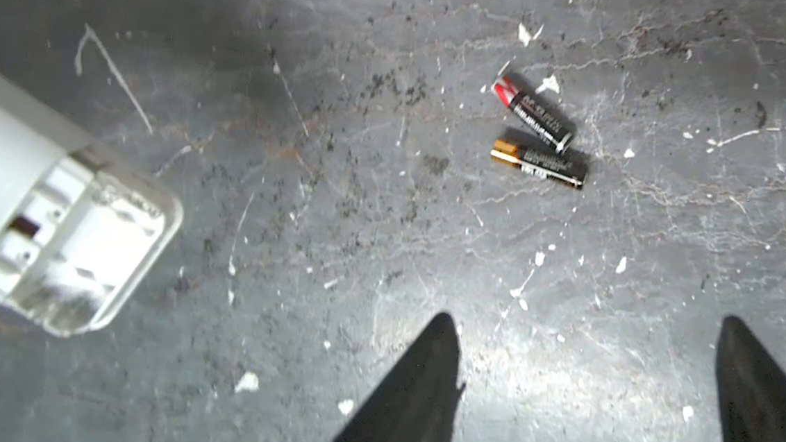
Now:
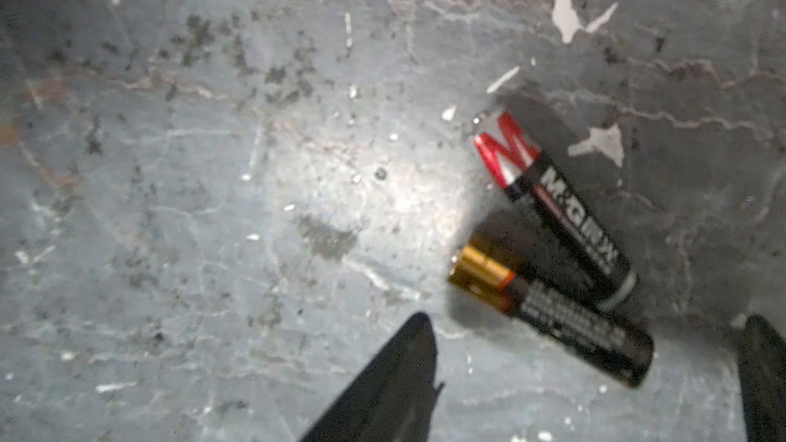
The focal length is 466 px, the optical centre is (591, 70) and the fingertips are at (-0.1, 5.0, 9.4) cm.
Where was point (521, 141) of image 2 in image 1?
[513, 85]
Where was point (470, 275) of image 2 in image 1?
[499, 158]
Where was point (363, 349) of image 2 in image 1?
[456, 220]
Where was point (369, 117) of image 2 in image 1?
[450, 99]
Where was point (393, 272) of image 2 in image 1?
[467, 173]
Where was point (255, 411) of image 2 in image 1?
[406, 276]
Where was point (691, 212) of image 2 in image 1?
[592, 105]
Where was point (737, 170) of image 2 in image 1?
[606, 81]
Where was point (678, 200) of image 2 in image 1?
[586, 101]
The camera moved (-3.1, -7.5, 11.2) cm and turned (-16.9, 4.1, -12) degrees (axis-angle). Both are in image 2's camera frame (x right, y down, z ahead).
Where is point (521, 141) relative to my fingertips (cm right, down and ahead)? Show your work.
Same point in image 1: (513, 85)
Lens distortion: small
With the camera's turn undone = (513, 85) rotated by (16.9, -4.1, 12) degrees = (488, -77)
Parallax in y = -77 - 141 = -218 px
Pixels from centre = -77 - 70 = -147 px
Depth = (focal length × move down - pixels from centre × move ahead) / parallax = (466 × (-7.5) - (-147) × 11.2) / (-218) = (-3495 - (-1646.4)) / (-218) = -1848.6 / (-218) = 8.5 cm
Right of the camera = (x - centre x) × depth / focal length = (521 - 591) × 8.5 / 466 = -1.3 cm
Down from the camera = (y - centre y) × depth / focal length = (141 - 70) × 8.5 / 466 = 1.3 cm
From the fingertips = (right, down, depth) - fingertips = (-1.3, 1.3, 8.5) - (-0.1, 5.0, 9.4) = (-1.2, -3.7, -0.9) cm
Between the fingers? no
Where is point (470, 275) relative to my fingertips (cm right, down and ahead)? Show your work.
Same point in image 1: (499, 158)
Lens distortion: small
With the camera's turn undone = (499, 158) rotated by (16.9, -4.1, 12) degrees = (462, -4)
Parallax in y = -4 - 275 = -279 px
Pixels from centre = -4 - 70 = -74 px
Depth = (focal length × move down - pixels from centre × move ahead) / parallax = (466 × (-7.5) - (-74) × 11.2) / (-279) = (-3495 - (-828.8)) / (-279) = -2666.2 / (-279) = 9.6 cm
Right of the camera ≈ -2.5 cm
Down from the camera ≈ 4.0 cm
From the fingertips = (right, down, depth) - fingertips = (-2.5, 4.0, 9.6) - (-0.1, 5.0, 9.4) = (-2.4, -1.0, 0.2) cm
Between the fingers? maybe
